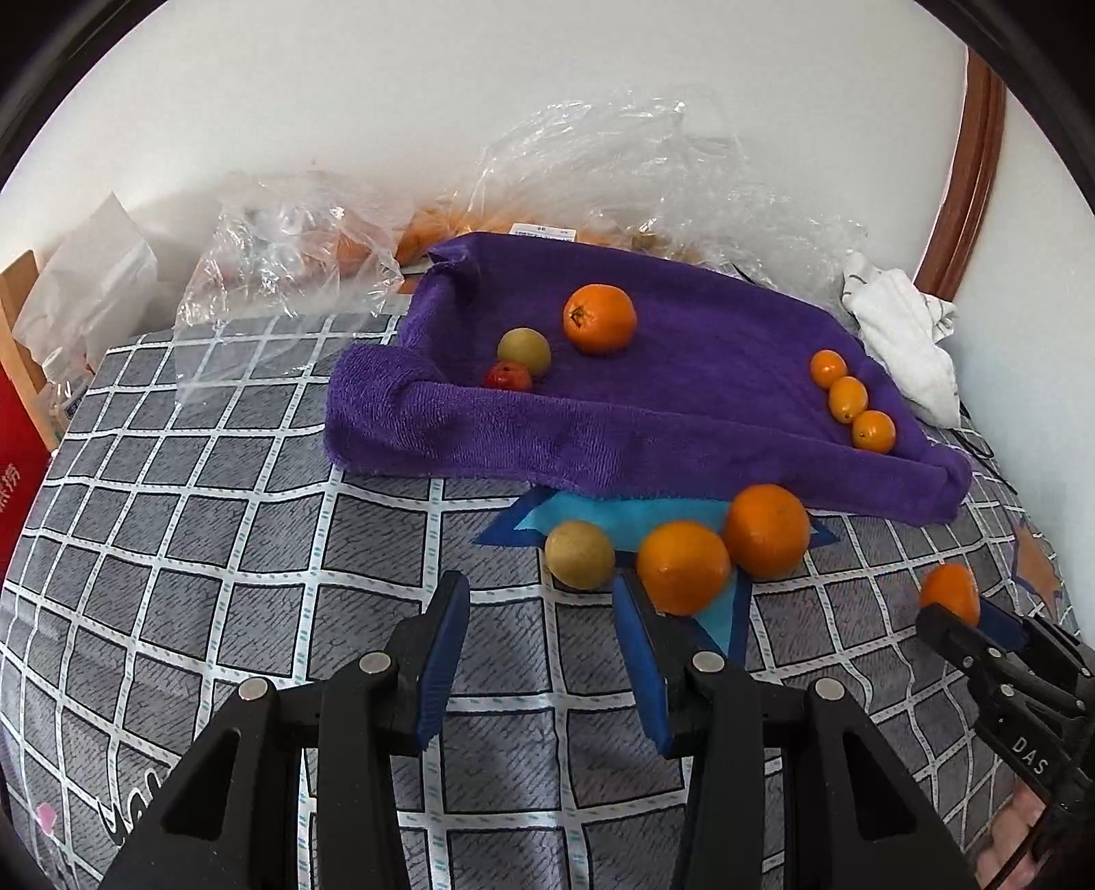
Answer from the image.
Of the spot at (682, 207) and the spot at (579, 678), the spot at (579, 678) is lower.
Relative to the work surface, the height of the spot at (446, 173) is 7.3 cm.
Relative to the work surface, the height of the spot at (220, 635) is 0.0 cm.
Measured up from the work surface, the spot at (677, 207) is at 7.4 cm.
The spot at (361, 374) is 4.0 cm above the work surface.
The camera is 13.4 cm above the work surface.
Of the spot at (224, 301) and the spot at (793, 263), the spot at (224, 301) is lower.
